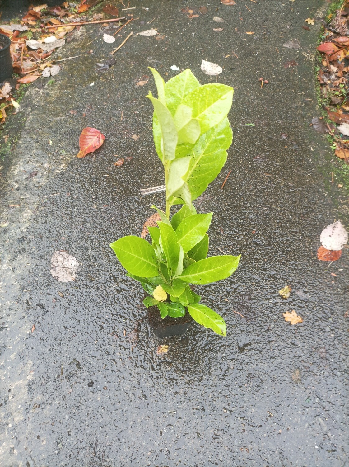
The direct distance between the spot at x=62, y=285 and the pale white fallen leaf at pixel x=44, y=45 works out to 98 cm.
The 3D distance between the plant stem at pixel x=167, y=193 and the black plastic plant pot at pixel x=167, y=323 comes to 33 cm.
The distance from the camera to the brown fallen leaf at pixel x=89, y=141 comes out to 120 cm.
The distance from the camera to the spot at x=62, y=285 comes out to 97 cm.
Between the pale white fallen leaf at pixel x=44, y=45 and the black plastic plant pot at pixel x=167, y=323, the one that lies farther from the camera is the pale white fallen leaf.
From the camera, the small twig at pixel x=85, y=23 is more distant than the plant stem at pixel x=167, y=193 by 91 cm.
The distance of the small twig at pixel x=85, y=23 from the brown fallen leaf at pixel x=89, y=141 is about 64 cm.
